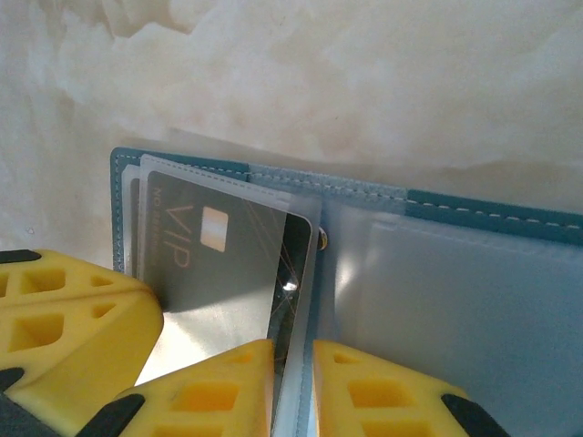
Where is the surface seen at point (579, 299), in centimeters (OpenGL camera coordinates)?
(5.3, -1.4, -6.5)

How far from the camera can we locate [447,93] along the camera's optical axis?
0.239 feet

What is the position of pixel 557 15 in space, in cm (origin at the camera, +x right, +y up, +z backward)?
(4.6, 3.6, -6.2)

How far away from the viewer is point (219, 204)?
0.325ft

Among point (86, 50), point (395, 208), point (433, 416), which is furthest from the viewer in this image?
point (86, 50)

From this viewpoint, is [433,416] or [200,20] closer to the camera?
[433,416]

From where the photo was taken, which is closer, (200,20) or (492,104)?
(492,104)

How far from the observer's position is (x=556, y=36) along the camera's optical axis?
63 mm

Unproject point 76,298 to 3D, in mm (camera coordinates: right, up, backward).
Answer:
(-59, -21, -97)

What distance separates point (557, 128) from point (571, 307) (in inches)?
1.31

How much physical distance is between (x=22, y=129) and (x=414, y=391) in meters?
0.19

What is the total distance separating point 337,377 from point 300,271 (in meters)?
0.03

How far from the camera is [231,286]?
0.10m

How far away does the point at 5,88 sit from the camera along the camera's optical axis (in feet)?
0.52

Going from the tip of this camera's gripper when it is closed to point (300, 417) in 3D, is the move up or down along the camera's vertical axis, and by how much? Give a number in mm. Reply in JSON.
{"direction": "down", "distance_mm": 20}

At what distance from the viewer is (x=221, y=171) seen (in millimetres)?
103

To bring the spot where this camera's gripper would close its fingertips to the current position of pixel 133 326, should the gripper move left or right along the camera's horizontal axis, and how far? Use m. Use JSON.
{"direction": "left", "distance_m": 0.045}

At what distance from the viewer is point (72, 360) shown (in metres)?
0.08

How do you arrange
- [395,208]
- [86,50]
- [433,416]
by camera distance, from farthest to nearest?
[86,50] → [395,208] → [433,416]

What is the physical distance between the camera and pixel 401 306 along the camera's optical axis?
8.1cm

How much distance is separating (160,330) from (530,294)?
0.326 feet

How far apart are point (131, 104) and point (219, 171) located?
1.78 inches

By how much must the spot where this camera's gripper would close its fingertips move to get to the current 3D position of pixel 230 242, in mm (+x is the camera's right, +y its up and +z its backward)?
(-18, 30, -6)

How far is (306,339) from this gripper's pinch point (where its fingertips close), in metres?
0.006

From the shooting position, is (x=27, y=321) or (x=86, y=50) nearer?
(x=27, y=321)

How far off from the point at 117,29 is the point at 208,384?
0.11 metres

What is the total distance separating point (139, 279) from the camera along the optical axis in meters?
0.12
